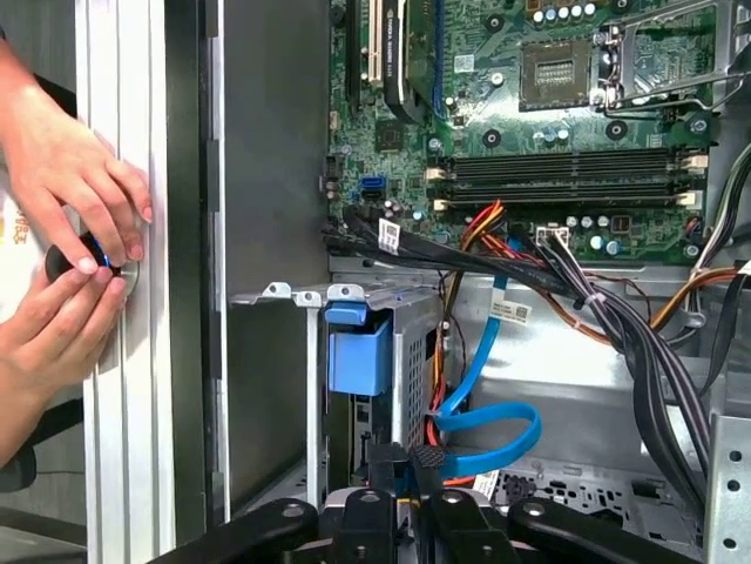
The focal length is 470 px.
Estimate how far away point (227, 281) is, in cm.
21.1
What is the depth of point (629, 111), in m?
0.27
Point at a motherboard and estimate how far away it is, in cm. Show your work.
Pixel: (471, 105)
Opposite edges: (328, 127), (716, 132)
Size in the image = √((716 - 328)² + (132 - 127)²) = 388 px
Real size ≈ 24.7 cm
Distance from the camera = focal length × real size / size in the image = 470 × 24.7 / 388 = 29.9 cm
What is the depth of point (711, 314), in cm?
24.9
